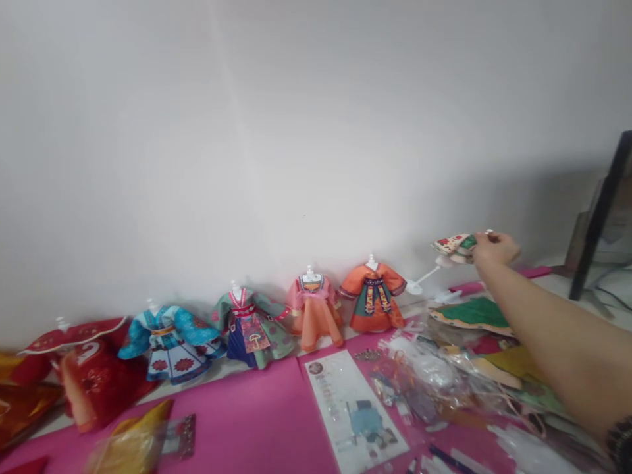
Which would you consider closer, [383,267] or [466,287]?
[383,267]

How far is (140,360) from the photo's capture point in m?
0.413

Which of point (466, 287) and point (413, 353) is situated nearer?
point (413, 353)

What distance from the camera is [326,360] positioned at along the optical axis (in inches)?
17.46

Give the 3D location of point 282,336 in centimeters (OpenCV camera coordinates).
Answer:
(-7.5, 29.2, 44.9)

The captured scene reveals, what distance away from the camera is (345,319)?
55.6 cm

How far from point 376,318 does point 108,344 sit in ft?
1.803

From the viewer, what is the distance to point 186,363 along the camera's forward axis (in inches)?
15.71

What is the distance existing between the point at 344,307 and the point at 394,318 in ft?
0.417

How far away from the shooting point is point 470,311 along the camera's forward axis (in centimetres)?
50.2

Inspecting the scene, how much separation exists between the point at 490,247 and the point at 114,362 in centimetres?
75.9

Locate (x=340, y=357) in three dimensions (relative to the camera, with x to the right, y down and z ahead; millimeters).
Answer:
(55, 356, 449)

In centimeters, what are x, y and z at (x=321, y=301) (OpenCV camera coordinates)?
(1.1, 19.4, 45.8)

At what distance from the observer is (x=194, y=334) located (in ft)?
1.257

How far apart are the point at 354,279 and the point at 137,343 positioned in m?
0.455

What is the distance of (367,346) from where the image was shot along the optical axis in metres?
0.477

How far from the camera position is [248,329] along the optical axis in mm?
416

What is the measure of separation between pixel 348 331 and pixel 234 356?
0.286 meters

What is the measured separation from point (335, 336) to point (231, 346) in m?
0.232

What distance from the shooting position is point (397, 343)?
446mm
